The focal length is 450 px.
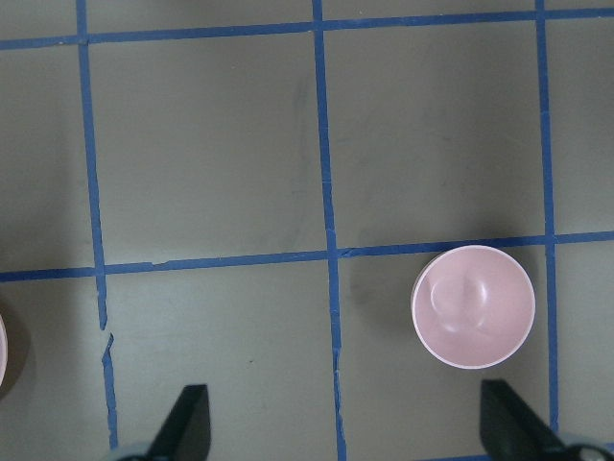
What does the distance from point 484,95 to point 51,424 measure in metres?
0.57

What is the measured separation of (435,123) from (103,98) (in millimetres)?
340

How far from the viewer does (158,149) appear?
45.5 cm

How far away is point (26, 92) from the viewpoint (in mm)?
447

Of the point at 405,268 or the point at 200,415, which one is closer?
the point at 200,415

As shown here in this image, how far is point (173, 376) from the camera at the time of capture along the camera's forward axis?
1.543 ft

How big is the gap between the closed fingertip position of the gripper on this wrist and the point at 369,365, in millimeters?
332

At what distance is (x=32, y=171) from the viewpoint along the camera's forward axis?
45.2 cm

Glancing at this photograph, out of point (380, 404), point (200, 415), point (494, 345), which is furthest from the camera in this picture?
point (380, 404)

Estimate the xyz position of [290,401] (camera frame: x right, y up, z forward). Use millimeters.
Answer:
(-19, -182, 476)

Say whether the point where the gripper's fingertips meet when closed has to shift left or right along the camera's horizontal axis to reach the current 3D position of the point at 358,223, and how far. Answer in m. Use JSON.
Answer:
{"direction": "right", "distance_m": 0.040}

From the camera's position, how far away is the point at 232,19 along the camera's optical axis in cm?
45.0

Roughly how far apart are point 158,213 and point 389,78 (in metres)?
0.28

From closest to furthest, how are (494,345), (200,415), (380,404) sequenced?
(200,415) → (494,345) → (380,404)

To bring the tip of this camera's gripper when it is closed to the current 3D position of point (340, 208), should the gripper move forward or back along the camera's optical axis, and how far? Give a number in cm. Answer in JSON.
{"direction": "forward", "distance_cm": 30.5}

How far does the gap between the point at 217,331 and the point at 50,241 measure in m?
0.20

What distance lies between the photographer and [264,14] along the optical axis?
45.1 cm

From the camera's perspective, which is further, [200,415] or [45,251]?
[45,251]

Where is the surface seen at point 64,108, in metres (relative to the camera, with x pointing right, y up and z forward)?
(-0.246, 0.125, 0.450)

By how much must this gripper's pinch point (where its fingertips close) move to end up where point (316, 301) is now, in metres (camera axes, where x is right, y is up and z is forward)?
(-0.004, -0.015, 0.310)

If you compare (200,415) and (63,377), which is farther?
(63,377)

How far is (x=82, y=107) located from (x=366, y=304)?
35.5 centimetres

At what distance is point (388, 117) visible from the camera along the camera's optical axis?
46.1 centimetres

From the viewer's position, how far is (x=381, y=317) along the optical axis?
0.47 m

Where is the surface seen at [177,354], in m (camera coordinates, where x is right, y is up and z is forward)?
(-0.138, -0.129, 0.469)

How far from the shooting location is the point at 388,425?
0.48m

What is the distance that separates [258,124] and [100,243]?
0.670ft
